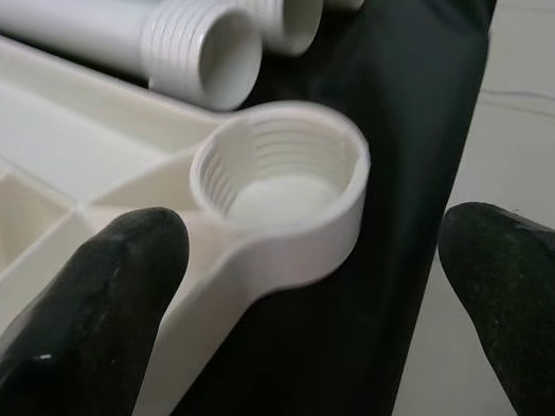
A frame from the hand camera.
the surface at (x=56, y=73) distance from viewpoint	19.6 centimeters.
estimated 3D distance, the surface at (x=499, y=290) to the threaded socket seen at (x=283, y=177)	9.6 centimeters.
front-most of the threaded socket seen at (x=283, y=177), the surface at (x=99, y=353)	The surface at (x=99, y=353).
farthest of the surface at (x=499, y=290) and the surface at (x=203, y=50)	The surface at (x=203, y=50).
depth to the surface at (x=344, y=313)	13.4 centimeters.
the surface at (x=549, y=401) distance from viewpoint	6.8 centimeters.
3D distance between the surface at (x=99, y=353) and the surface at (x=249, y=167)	10.6 centimeters.
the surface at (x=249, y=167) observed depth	16.1 centimeters.
